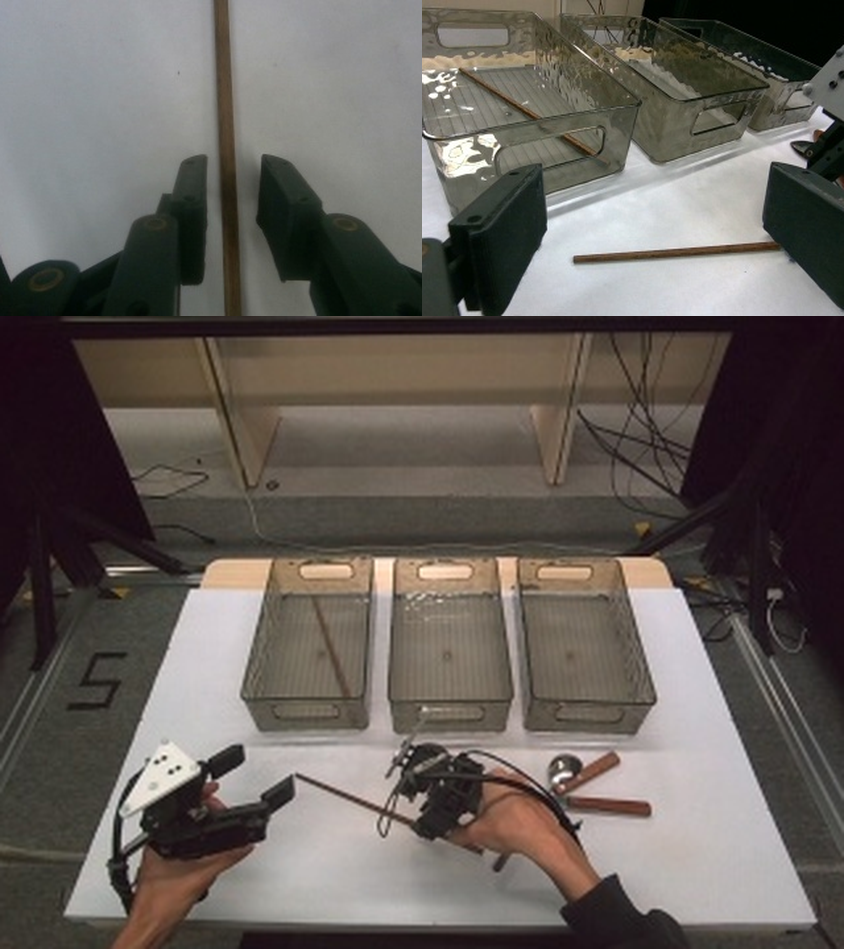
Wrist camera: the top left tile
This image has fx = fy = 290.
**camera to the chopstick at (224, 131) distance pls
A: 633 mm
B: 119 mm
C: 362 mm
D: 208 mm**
B

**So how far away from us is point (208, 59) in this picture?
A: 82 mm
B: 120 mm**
B

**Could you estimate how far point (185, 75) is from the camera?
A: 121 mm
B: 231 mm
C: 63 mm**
A

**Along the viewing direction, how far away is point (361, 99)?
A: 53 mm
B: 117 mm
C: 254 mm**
B

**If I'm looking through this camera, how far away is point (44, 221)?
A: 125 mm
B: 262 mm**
A

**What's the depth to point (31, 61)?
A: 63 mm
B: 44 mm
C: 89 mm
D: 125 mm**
D

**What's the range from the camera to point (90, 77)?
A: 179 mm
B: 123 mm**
B

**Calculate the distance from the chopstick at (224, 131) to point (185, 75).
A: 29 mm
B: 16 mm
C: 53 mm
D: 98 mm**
A

